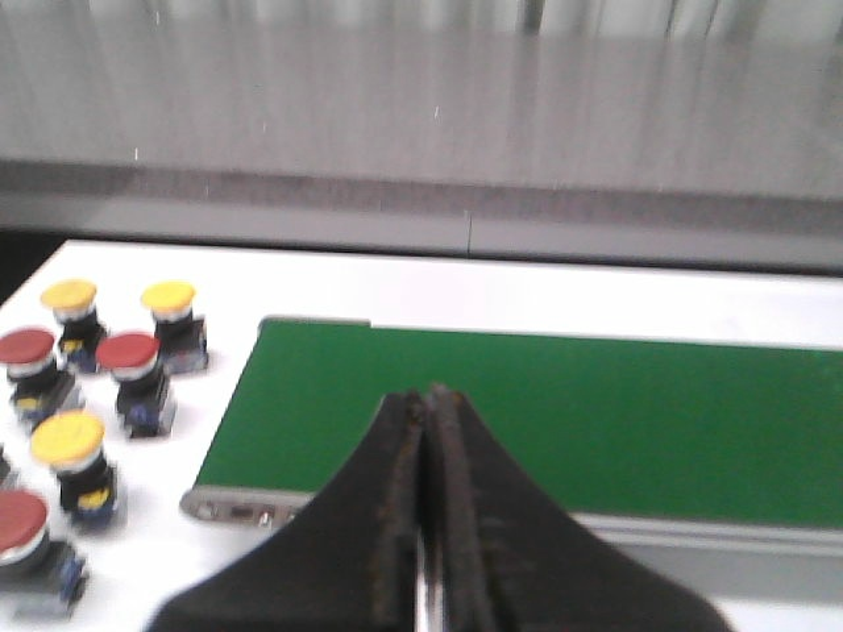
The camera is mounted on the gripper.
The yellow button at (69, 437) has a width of 3.8 cm.
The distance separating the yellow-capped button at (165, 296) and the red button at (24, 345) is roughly 9.2 cm.
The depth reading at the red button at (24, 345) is 42.4 cm.
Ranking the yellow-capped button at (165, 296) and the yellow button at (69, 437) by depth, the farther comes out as the yellow-capped button.
